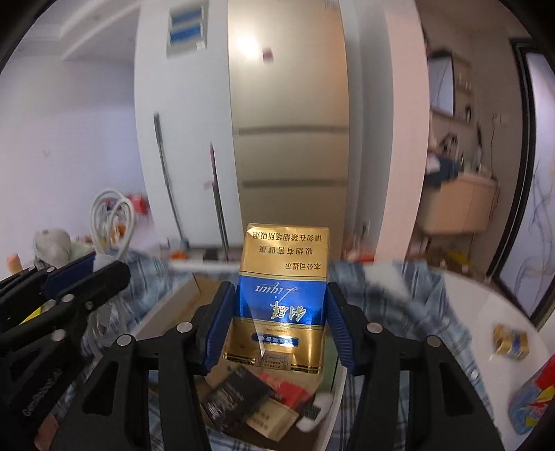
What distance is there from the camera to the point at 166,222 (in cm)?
166.8

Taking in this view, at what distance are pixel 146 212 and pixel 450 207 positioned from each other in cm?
332.6

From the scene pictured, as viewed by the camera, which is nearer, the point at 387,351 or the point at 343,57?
the point at 387,351

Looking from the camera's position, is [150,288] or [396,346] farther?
[150,288]

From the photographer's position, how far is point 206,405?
139 millimetres

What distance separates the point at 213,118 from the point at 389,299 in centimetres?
145.9

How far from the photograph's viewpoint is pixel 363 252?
1312 mm

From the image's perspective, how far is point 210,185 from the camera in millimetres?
1128

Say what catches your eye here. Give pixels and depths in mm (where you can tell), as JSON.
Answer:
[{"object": "checked blue cloth", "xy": [398, 297], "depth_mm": 247}, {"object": "colourful bag", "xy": [534, 401]}, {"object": "box", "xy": [181, 302], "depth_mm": 283}]

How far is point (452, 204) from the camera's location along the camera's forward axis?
1002 millimetres

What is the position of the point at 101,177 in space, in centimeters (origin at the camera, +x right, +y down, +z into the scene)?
(-240.9, -74.8, 213.2)

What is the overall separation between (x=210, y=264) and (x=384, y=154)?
1.067 meters

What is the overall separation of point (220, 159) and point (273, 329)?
1.472 meters

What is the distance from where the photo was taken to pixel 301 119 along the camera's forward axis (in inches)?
32.26

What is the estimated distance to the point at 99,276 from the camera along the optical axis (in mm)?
87

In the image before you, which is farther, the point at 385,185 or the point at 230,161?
the point at 230,161

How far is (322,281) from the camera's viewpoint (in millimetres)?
112

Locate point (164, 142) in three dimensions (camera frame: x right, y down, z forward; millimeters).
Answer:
(-842, -670, 1348)
